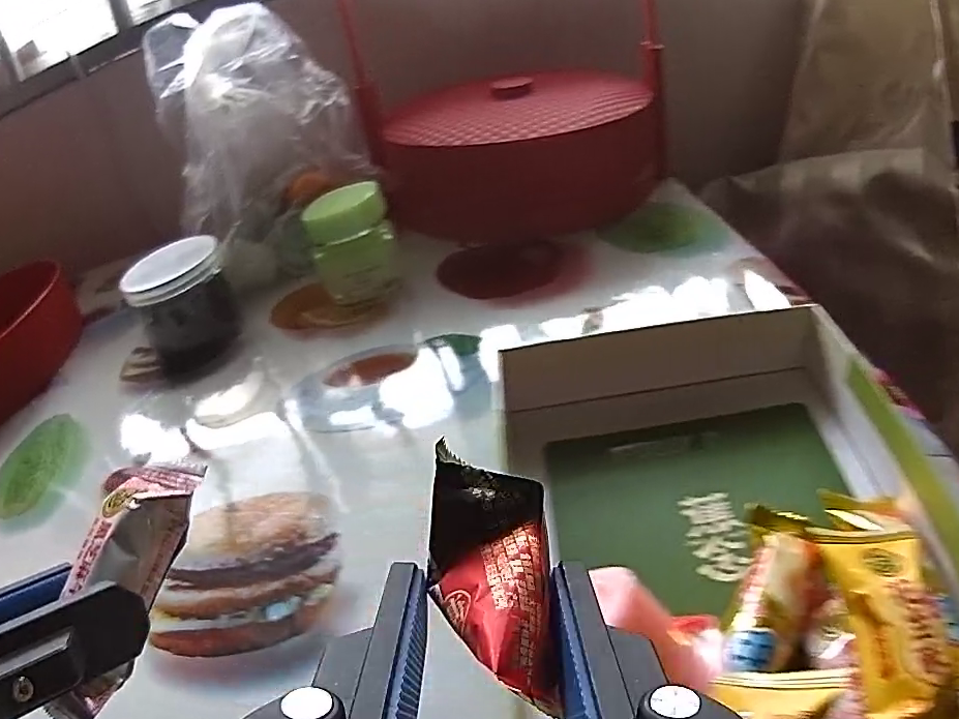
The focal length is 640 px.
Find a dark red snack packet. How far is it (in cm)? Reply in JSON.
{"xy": [500, 572], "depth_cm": 11.2}
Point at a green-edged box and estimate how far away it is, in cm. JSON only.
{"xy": [954, 547], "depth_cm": 16.1}
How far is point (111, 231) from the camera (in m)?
0.571
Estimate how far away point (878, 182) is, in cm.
47.4
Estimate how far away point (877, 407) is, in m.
0.208
